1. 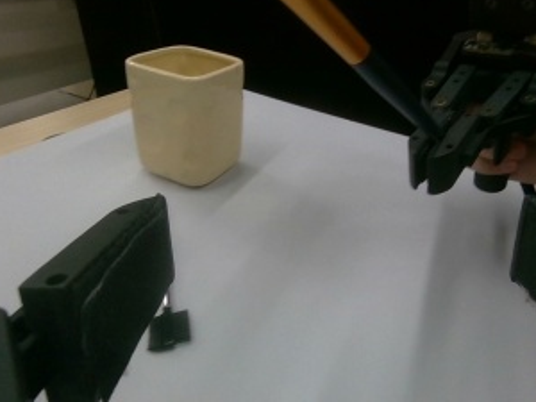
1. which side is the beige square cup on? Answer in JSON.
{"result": "left"}
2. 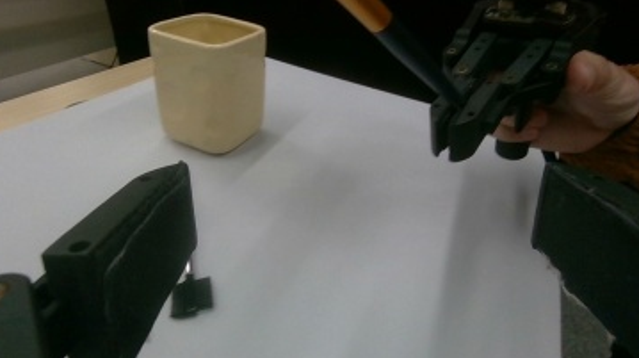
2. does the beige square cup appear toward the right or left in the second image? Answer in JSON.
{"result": "left"}
